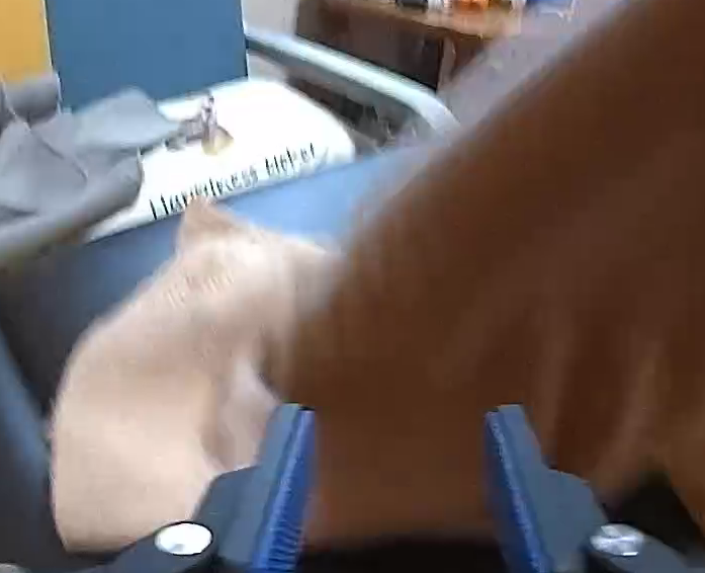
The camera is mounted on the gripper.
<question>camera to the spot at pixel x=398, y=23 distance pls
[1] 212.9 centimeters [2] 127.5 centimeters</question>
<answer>[2] 127.5 centimeters</answer>
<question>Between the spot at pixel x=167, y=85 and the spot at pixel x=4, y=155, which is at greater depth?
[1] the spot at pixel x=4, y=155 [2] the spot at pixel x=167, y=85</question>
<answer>[2] the spot at pixel x=167, y=85</answer>
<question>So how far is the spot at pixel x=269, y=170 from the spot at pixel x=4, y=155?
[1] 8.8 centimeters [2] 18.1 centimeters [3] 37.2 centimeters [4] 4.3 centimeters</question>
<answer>[3] 37.2 centimeters</answer>
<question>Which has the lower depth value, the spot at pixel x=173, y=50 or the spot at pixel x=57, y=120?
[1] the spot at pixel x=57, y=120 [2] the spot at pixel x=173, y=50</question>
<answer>[1] the spot at pixel x=57, y=120</answer>
